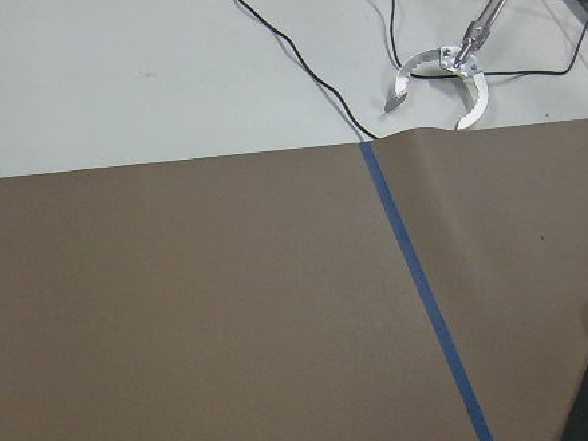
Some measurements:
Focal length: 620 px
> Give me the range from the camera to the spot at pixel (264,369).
about 414 mm
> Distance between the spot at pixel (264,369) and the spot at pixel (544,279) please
about 241 mm
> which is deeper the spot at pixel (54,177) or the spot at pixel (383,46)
the spot at pixel (383,46)
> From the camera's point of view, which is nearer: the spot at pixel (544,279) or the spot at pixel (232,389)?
the spot at pixel (232,389)
